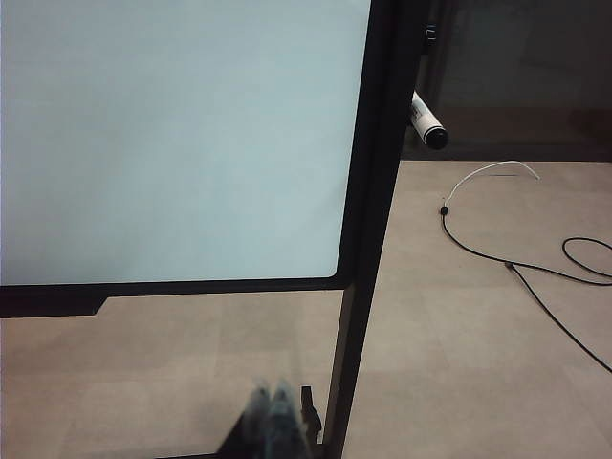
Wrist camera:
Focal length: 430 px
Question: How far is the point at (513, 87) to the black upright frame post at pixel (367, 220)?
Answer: ~202.8 cm

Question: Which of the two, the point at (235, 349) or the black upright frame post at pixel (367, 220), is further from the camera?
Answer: the point at (235, 349)

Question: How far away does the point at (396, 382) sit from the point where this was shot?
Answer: ~101.9 cm

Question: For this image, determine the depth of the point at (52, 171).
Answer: ~33.8 cm

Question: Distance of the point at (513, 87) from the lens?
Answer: ~206.3 cm

